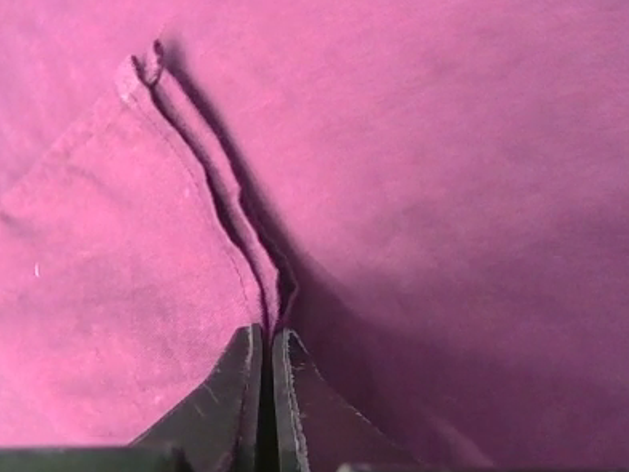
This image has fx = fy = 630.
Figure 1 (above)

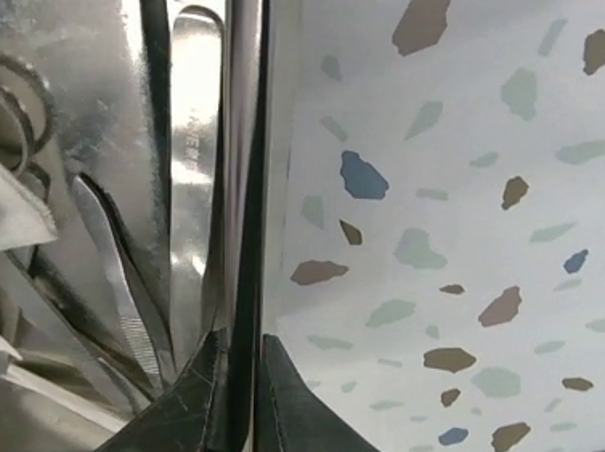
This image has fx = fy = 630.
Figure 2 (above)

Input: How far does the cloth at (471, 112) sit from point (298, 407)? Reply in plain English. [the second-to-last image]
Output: The distance separating point (298, 407) and the cloth at (471, 112) is roughly 60 millimetres.
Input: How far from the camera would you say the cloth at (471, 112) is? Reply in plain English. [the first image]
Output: The estimated depth of the cloth at (471, 112) from the camera is 115 millimetres.
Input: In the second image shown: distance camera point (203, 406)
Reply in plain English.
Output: Along the camera's viewing axis, point (203, 406) is 96 millimetres out.
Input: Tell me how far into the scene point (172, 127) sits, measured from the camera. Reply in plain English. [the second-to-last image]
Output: From the look of it, point (172, 127) is 158 millimetres from the camera.
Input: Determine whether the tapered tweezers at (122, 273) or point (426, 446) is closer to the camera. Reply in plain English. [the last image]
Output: Comparing the tapered tweezers at (122, 273) with point (426, 446), the nearer to the camera is the tapered tweezers at (122, 273).
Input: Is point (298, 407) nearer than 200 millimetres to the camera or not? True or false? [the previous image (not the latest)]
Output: True.
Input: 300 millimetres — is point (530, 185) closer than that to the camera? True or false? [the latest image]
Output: True.
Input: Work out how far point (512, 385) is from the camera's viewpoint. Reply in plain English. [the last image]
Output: Relative to the camera, point (512, 385) sits at a depth of 275 millimetres.
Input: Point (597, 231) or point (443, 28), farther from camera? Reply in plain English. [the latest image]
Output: Of point (597, 231) and point (443, 28), the camera is farther from point (597, 231).
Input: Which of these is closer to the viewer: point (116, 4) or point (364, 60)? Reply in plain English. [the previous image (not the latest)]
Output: Out of point (116, 4) and point (364, 60), closest to the camera is point (364, 60).
